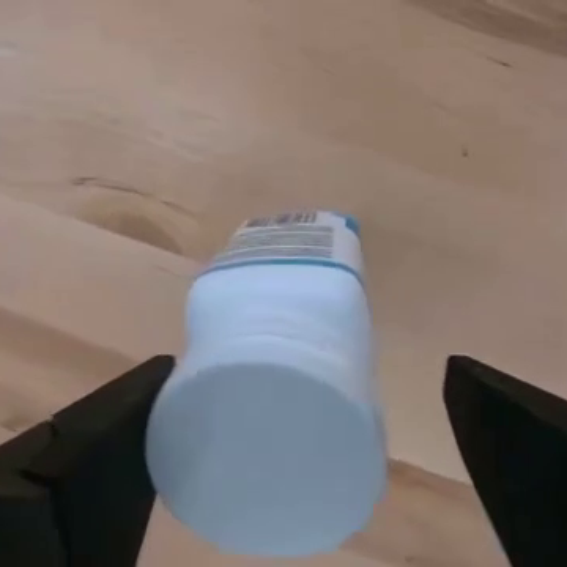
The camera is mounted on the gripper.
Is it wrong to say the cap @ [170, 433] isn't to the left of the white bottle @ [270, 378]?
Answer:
Yes
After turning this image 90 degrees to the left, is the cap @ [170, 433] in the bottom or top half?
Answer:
Bottom
